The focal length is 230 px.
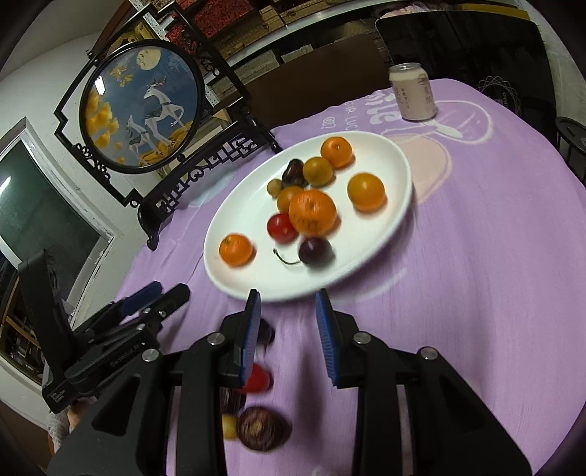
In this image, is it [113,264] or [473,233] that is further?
[113,264]

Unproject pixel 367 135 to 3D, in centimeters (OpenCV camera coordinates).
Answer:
(9.8, -13.2, 25.4)

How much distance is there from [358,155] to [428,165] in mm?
96

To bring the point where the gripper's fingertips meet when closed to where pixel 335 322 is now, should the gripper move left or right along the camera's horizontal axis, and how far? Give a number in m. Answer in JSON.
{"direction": "right", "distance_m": 0.018}

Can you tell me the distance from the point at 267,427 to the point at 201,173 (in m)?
0.499

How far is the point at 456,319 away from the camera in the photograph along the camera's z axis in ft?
0.373

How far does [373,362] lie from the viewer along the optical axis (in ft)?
0.206

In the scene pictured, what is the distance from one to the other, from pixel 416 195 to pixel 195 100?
1.427 feet

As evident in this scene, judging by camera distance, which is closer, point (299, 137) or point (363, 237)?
point (363, 237)

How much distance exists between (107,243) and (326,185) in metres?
1.469

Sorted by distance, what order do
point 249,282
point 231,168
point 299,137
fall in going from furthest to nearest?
point 231,168
point 299,137
point 249,282

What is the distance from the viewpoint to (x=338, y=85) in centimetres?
84.0

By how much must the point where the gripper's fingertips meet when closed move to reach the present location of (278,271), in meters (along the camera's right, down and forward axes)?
(-0.012, -0.004, 0.093)

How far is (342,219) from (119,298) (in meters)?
0.536

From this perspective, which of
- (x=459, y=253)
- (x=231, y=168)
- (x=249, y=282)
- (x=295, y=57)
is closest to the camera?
(x=459, y=253)

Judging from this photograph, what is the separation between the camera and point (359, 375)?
63mm

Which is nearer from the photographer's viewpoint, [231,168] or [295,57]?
[231,168]

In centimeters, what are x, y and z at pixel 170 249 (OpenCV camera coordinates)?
(-23.5, 2.0, 40.1)

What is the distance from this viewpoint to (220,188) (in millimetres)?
481

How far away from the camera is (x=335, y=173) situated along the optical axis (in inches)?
11.03

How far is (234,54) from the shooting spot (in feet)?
2.616

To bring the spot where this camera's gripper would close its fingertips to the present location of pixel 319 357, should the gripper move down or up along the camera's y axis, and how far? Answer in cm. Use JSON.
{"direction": "down", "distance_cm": 5.3}

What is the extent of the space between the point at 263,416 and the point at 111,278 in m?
1.386

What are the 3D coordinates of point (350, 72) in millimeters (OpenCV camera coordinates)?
(269, -741, 775)

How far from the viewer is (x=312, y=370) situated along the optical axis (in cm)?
14.8

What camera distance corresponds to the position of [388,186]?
0.692 feet

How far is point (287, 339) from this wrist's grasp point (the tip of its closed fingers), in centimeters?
6.7
